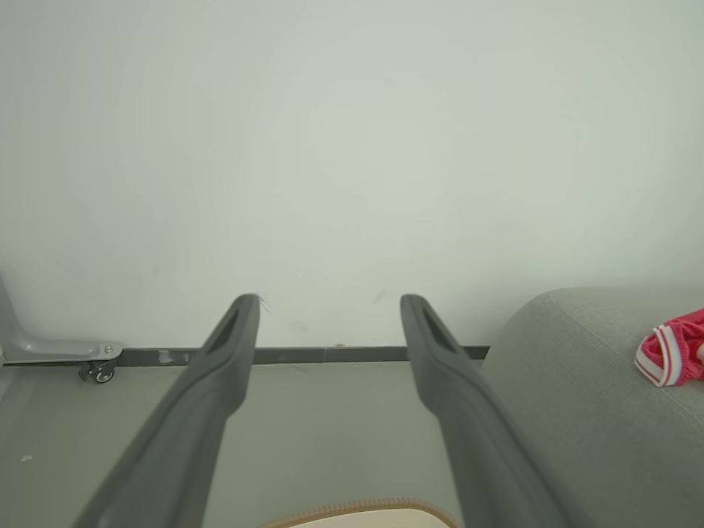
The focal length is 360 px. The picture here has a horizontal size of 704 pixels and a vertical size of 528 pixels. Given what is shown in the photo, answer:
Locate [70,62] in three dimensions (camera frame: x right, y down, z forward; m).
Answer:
(-0.412, -0.297, 0.499)

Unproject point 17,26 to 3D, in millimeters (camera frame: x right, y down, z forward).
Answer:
(-468, -336, 464)

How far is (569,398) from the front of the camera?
546mm

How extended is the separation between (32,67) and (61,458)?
61.6 centimetres

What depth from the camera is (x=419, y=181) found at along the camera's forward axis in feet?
2.303

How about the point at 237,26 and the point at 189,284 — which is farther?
the point at 189,284

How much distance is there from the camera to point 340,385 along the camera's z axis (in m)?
0.818

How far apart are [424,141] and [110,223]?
1.916 feet

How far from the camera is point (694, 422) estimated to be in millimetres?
411

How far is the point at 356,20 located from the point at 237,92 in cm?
21.3

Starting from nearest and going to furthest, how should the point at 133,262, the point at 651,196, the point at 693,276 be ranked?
the point at 133,262, the point at 651,196, the point at 693,276

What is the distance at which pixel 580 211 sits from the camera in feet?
2.661

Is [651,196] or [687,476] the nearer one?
[687,476]

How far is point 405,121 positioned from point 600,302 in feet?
1.498

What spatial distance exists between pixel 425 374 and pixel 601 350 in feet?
1.903

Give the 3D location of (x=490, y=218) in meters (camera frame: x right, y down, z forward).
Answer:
(0.295, -0.097, 0.774)

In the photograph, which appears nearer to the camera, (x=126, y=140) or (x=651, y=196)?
(x=126, y=140)

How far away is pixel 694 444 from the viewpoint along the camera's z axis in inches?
15.71

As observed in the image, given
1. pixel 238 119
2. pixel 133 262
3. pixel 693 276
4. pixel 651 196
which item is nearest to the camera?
pixel 238 119

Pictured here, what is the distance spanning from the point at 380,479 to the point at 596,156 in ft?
2.537

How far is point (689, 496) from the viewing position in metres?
0.383

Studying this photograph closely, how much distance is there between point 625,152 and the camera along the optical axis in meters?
0.758

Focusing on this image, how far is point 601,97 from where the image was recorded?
68.9 cm
